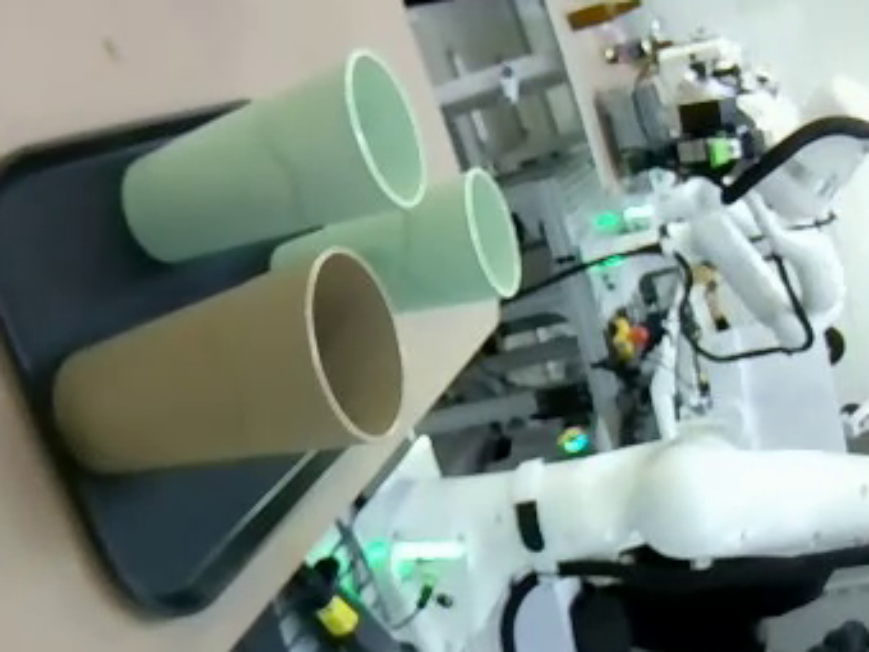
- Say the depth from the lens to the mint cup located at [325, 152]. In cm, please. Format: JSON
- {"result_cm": 42.2}
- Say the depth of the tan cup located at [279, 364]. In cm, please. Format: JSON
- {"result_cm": 35.6}
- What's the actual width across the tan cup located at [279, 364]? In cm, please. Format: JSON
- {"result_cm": 7.1}
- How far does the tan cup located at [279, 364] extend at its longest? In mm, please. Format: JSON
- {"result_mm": 163}
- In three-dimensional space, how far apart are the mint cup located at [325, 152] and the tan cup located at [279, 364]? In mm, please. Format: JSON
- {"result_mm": 129}
